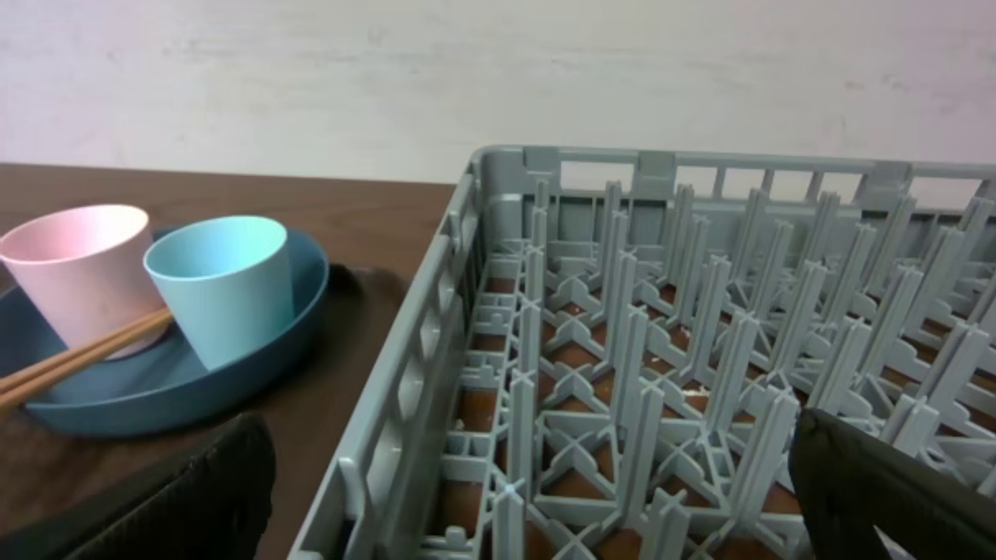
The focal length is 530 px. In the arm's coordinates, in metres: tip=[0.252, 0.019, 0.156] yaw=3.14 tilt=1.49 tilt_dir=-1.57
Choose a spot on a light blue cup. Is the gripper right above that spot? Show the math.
Light blue cup: pixel (235, 314)
Spot straight below the gripper: below the image
Offset right in the image ~ -0.162 m
Offset up in the image ~ 0.178 m
Image right, in the arm's axes = (cos(yaw), sin(yaw)) = (cos(3.14), sin(3.14)) = (-1.000, 0.002)
Image up, in the arm's axes = (-sin(yaw), cos(yaw)) = (-0.002, -1.000)
Move = offset right * image right + offset up * image up = -0.162 * (-1.000, 0.002) + 0.178 * (-0.002, -1.000) = (0.162, -0.178) m
Target = tip + move = (0.252, 0.019) + (0.162, -0.178) = (0.414, -0.159) m
Distance to move = sqrt(0.162**2 + (-0.178)**2) = 0.241 m
Lined up (within 0.02 m)? 0.241 >= 0.02, so no
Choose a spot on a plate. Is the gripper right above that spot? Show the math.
Plate: pixel (173, 401)
Spot straight below the gripper: below the image
Offset right in the image ~ -0.186 m
Offset up in the image ~ 0.140 m
Image right, in the arm's axes = (cos(yaw), sin(yaw)) = (cos(3.14), sin(3.14)) = (-1.000, 0.002)
Image up, in the arm's axes = (-sin(yaw), cos(yaw)) = (-0.002, -1.000)
Move = offset right * image right + offset up * image up = -0.186 * (-1.000, 0.002) + 0.140 * (-0.002, -1.000) = (0.186, -0.140) m
Target = tip + move = (0.252, 0.019) + (0.186, -0.140) = (0.438, -0.121) m
Distance to move = sqrt(0.186**2 + (-0.140)**2) = 0.233 m
Lined up (within 0.02 m)? 0.233 >= 0.02, so no
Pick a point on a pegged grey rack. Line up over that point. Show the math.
Pegged grey rack: pixel (632, 319)
Spot straight below the gripper: below the image
Offset right in the image ~ 0.053 m
Offset up in the image ~ 0.150 m
Image right, in the arm's axes = (cos(yaw), sin(yaw)) = (cos(3.14), sin(3.14)) = (-1.000, 0.002)
Image up, in the arm's axes = (-sin(yaw), cos(yaw)) = (-0.002, -1.000)
Move = offset right * image right + offset up * image up = 0.053 * (-1.000, 0.002) + 0.150 * (-0.002, -1.000) = (-0.053, -0.150) m
Target = tip + move = (0.252, 0.019) + (-0.053, -0.150) = (0.199, -0.131) m
Distance to move = sqrt((-0.053)**2 + (-0.150)**2) = 0.159 m
Lined up already (within 0.02 m)? 0.159 >= 0.02, so no
